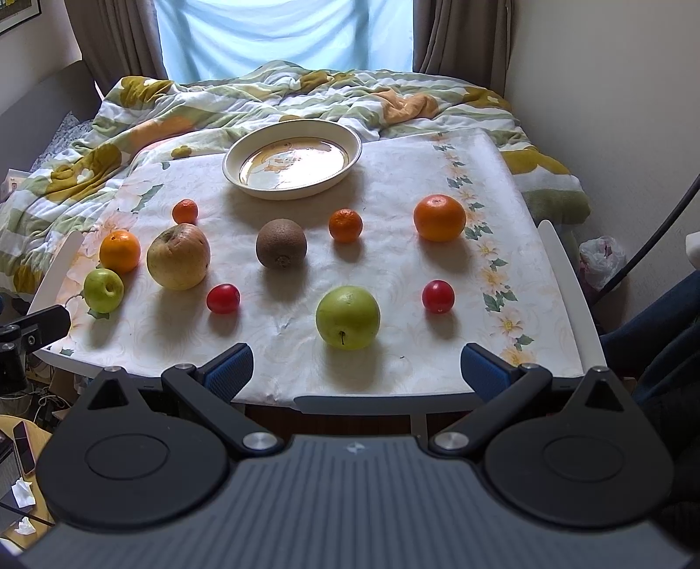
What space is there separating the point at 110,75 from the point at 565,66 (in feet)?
6.570

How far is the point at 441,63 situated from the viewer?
4.136 ft

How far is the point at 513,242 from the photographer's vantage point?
35.1 centimetres

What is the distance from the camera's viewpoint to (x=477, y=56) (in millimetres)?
1207

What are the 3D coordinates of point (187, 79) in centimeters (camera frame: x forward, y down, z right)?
(138.9, -102.9, -90.7)

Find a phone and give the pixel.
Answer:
[24, 447]

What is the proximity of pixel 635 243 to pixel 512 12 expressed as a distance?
108.2 cm

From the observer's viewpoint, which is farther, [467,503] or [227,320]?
[227,320]

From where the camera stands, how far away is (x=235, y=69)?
1.385 m

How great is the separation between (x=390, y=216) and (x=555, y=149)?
91.8 centimetres

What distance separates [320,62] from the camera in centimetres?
139.6

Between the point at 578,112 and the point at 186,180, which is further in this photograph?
the point at 578,112

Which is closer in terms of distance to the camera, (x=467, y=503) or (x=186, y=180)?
(x=467, y=503)

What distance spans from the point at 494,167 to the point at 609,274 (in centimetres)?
51.0

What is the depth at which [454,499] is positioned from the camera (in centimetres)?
4.1

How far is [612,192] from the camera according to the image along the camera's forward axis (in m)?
0.664

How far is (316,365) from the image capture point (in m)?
0.270

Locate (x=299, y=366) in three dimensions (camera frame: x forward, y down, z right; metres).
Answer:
(0.270, 0.084, -0.047)
